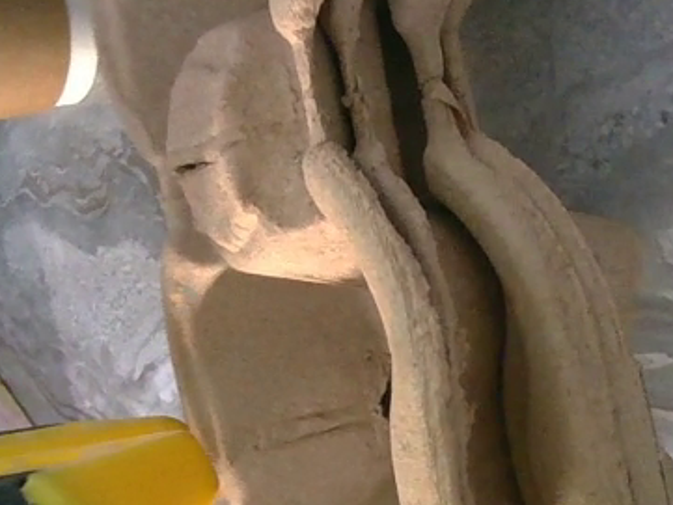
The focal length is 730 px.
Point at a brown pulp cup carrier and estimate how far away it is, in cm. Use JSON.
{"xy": [412, 384], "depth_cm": 8.5}
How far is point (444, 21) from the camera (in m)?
0.11
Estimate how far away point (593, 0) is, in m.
0.15
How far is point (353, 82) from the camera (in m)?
0.10
